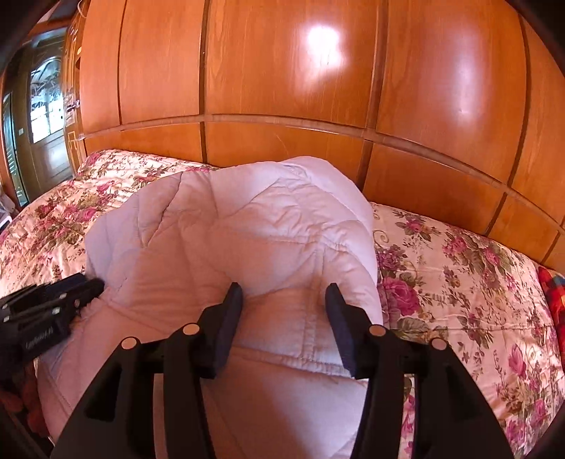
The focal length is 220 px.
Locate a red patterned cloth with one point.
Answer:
(554, 300)

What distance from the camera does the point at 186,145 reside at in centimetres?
52.0

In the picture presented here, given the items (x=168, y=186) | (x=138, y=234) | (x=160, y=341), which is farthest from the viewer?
(x=168, y=186)

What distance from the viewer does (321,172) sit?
0.196 m

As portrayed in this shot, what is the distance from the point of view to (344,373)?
0.287 ft

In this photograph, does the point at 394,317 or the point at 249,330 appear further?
the point at 394,317

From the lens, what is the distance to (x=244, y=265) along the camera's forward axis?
0.439ft

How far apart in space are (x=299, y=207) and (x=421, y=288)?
19.5cm

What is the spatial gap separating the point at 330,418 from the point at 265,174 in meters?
0.192

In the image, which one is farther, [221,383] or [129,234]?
[129,234]

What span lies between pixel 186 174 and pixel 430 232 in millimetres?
394

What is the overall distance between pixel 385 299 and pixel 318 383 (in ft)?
0.553

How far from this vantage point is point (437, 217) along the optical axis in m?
0.409

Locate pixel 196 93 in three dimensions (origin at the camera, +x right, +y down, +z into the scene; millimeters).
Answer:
(-213, -355, 423)

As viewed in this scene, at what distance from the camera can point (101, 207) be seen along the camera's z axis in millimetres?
359

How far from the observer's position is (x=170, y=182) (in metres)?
0.180

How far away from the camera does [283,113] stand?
0.406 meters

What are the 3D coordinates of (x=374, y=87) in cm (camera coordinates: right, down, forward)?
(17.6, -28.5, 31.6)

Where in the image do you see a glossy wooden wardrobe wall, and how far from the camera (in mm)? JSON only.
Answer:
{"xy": [283, 88], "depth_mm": 375}
